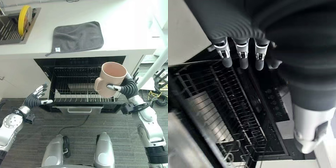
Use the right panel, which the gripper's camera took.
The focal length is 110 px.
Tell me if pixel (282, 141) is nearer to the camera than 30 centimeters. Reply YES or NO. NO
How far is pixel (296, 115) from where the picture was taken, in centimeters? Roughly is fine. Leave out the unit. 7
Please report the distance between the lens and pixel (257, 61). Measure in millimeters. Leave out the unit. 183
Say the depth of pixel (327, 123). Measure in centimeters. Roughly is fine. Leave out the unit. 6
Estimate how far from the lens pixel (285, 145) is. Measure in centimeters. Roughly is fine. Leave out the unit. 43
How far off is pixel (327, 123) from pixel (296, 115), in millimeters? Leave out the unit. 19
